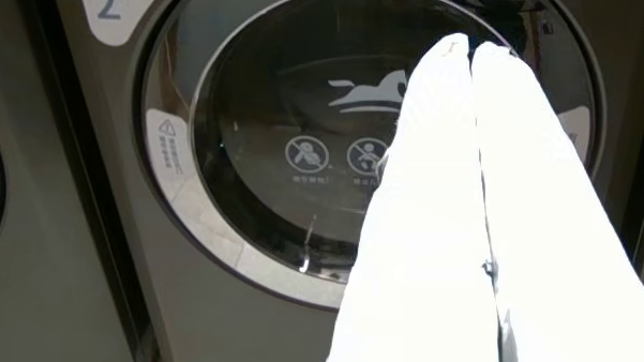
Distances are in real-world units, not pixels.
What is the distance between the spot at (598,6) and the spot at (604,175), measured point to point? 229 millimetres
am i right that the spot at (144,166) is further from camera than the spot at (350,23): yes
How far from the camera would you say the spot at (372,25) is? 736 millimetres
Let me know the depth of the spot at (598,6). 691 millimetres
